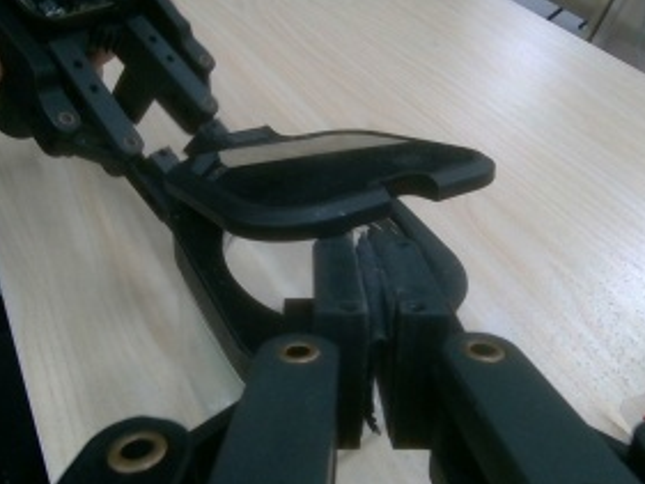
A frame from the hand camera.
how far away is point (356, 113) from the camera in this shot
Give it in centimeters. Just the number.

36.0

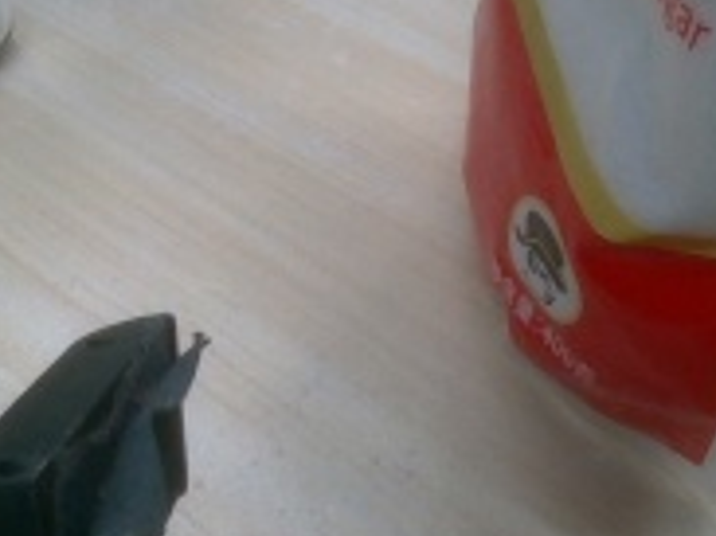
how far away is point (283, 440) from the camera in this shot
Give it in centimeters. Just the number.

16.5

